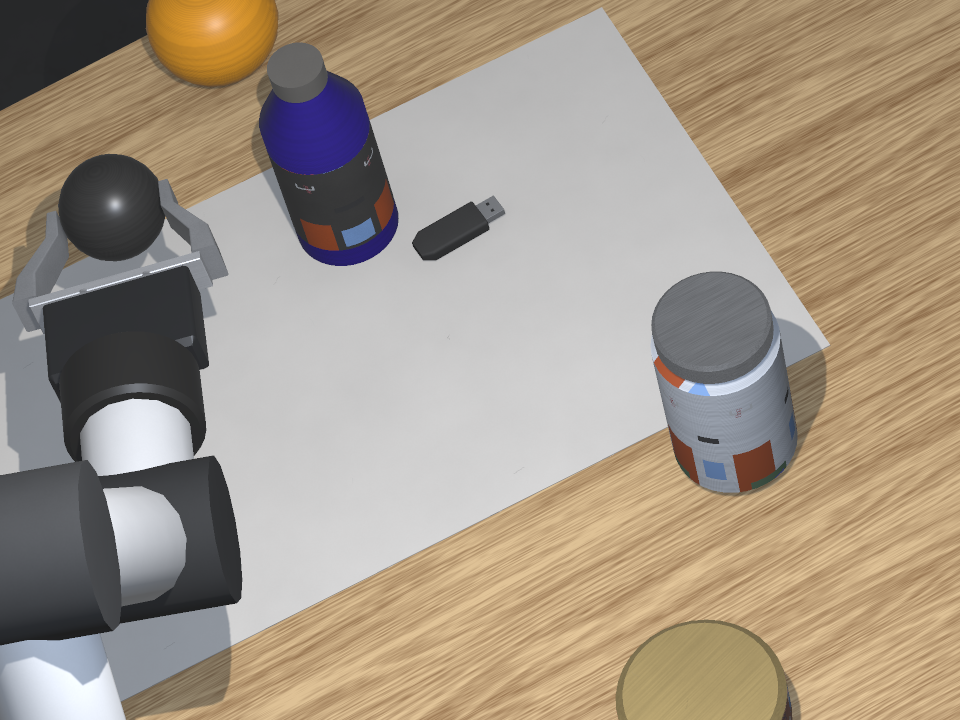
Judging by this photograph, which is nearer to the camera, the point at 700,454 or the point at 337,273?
the point at 700,454

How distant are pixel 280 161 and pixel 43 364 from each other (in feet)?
0.605

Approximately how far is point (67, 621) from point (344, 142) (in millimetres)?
496

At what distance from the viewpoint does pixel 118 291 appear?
74.58 inches

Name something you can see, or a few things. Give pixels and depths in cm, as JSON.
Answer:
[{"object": "bottle", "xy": [326, 159], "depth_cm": 196.2}, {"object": "ball", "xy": [111, 207], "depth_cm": 192.7}]

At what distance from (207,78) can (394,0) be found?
12.5 cm

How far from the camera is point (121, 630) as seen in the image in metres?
1.935

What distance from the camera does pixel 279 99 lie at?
195.0cm

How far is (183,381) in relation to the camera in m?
1.836

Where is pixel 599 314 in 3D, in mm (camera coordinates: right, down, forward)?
(64, -25, 1995)

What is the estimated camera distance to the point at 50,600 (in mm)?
1520

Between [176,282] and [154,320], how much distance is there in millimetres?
26

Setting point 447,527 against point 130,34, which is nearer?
point 447,527

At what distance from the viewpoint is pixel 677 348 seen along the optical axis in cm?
183.2

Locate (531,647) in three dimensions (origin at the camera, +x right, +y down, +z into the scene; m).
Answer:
(0.026, 0.147, 1.890)

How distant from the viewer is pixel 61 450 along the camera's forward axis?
200.4 centimetres

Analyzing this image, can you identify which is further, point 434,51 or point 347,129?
point 434,51

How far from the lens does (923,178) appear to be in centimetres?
201.0
